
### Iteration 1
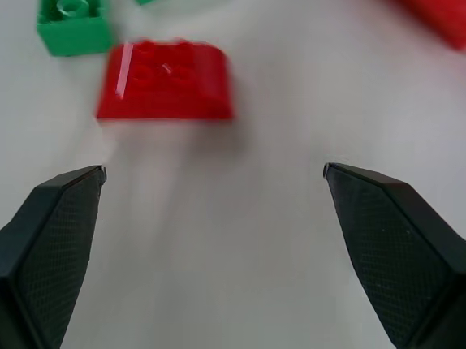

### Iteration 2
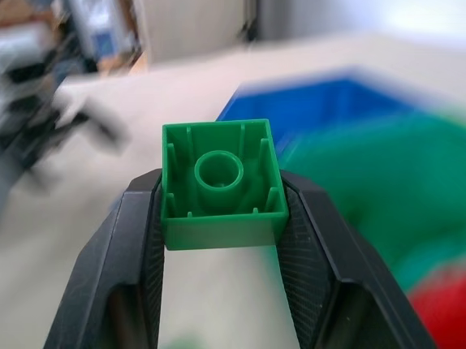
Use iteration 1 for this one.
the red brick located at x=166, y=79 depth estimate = 13.6 cm
